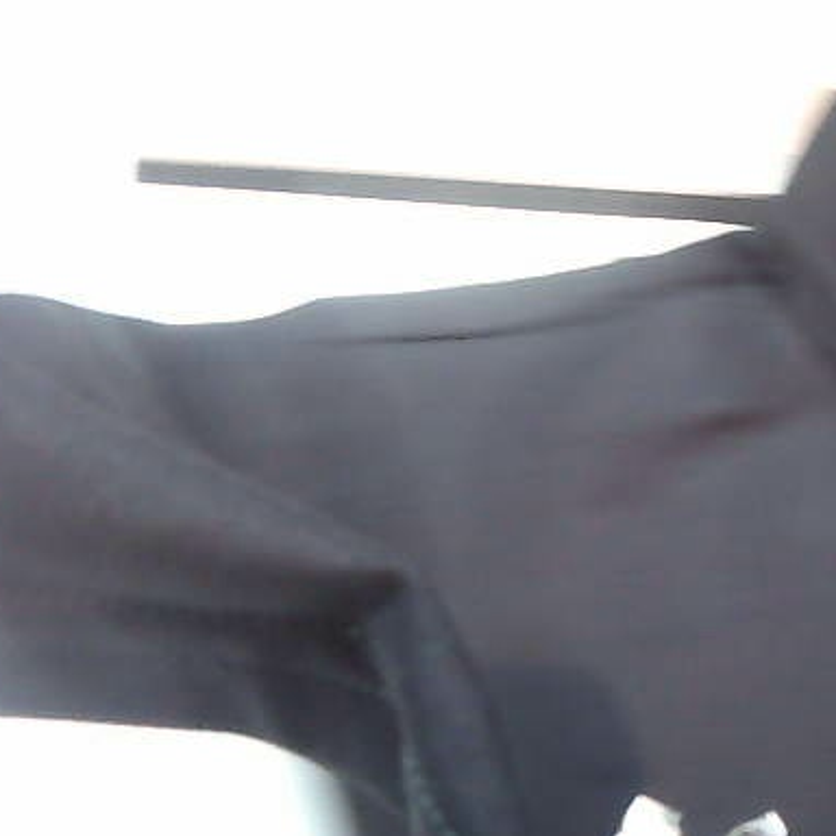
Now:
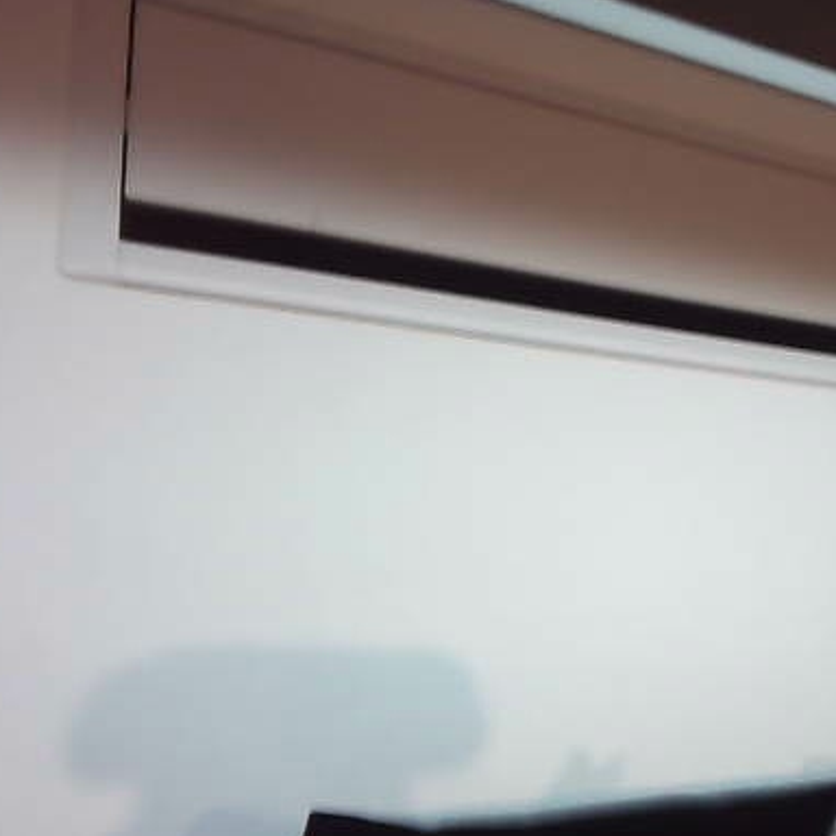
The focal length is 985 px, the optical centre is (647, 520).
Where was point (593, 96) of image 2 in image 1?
out of view
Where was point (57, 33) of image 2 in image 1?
out of view
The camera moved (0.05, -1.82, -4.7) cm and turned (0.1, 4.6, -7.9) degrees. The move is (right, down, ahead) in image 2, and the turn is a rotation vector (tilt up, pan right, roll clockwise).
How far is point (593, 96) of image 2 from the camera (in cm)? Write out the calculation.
In image 1: out of view, so can't triangulate
Estimated depth ≈ 37.6 cm
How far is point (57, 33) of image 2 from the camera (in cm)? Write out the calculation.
In image 1: out of view, so can't triangulate
Estimated depth ≈ 27.8 cm
